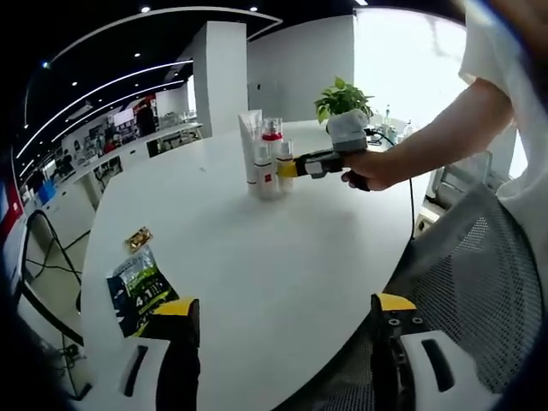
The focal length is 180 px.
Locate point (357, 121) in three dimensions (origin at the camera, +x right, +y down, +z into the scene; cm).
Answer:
(12.3, -15.5, 24.9)

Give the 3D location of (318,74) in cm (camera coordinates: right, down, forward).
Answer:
(54.8, -212.3, 205.5)

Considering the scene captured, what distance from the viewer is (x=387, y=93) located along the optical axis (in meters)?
1.61

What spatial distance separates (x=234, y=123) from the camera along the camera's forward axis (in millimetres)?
2566

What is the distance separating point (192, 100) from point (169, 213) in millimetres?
5402

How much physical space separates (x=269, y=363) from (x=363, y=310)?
0.411 feet

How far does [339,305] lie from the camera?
0.632 ft

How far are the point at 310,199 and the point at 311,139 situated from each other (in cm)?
56.6

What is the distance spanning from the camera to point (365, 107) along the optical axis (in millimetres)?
873

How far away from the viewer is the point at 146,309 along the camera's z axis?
16.9 centimetres

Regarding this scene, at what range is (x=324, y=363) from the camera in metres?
0.14

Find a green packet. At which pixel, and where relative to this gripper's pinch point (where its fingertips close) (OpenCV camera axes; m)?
[137,287], offset (-0.219, 0.058, 0.070)

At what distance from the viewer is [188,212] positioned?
347mm

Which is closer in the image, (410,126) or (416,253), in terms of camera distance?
(416,253)

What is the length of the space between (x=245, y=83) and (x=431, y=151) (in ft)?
9.97

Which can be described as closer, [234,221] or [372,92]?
[234,221]

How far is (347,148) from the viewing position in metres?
0.29

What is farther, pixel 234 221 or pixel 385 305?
pixel 234 221
